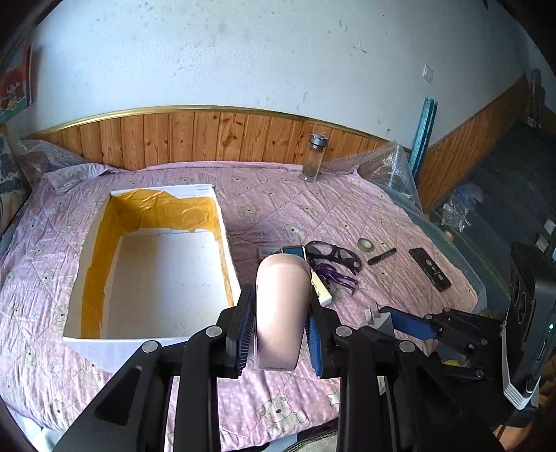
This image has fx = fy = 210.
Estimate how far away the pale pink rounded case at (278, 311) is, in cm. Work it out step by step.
True size ≈ 2.4 cm
Edges: (255, 311), (308, 313)
Size in the image = √((308 - 255)² + (313 - 311)²) = 53 px
Distance = focal length × true size / size in the image = 210 × 2.4 / 53 = 9.5 cm
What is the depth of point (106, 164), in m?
0.57
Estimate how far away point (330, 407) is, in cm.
23.3
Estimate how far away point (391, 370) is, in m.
0.06
